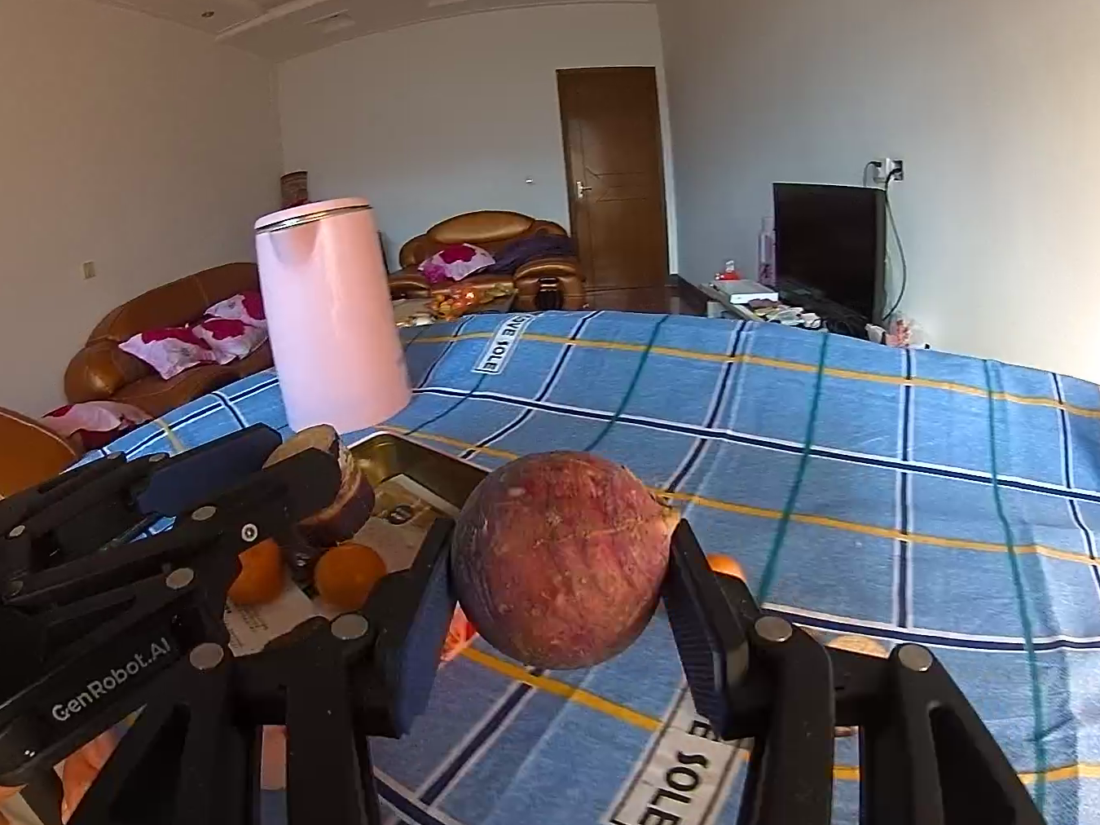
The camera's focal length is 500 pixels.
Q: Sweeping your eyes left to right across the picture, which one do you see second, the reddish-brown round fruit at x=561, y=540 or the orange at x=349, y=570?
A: The reddish-brown round fruit.
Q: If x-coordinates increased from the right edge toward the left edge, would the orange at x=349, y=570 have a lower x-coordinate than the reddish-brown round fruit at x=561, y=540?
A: No.
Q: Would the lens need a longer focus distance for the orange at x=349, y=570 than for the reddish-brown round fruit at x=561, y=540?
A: Yes.
